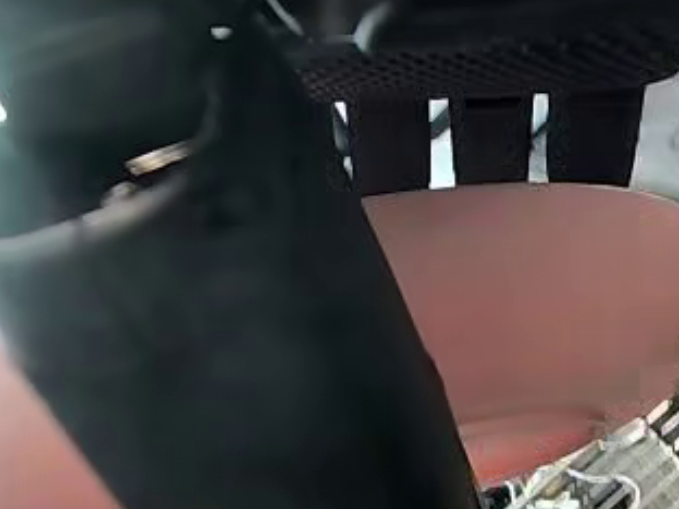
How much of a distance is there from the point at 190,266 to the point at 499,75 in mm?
42

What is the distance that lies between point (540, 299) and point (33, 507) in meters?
0.078

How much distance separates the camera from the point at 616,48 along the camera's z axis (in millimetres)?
64

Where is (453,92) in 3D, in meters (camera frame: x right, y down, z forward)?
(0.014, -0.021, 0.083)

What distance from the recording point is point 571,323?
0.280ft

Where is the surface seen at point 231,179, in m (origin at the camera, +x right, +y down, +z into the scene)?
(-0.008, -0.006, 0.053)

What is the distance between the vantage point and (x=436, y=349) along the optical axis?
8.1cm

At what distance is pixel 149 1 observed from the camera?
5.3 centimetres

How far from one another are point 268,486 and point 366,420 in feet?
0.035

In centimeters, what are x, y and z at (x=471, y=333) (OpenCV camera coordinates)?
(1.7, 1.0, 8.3)

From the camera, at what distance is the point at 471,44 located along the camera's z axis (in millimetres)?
61

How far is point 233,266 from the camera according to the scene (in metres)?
0.054

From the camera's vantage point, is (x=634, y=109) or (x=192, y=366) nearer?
(x=192, y=366)

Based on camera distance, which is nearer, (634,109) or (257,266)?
(257,266)

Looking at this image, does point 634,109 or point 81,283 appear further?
point 634,109

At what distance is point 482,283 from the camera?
3.28 inches

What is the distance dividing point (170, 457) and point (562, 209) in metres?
0.057

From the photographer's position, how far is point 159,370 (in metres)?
0.056

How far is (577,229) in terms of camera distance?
8.6cm

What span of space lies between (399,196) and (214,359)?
0.133 ft
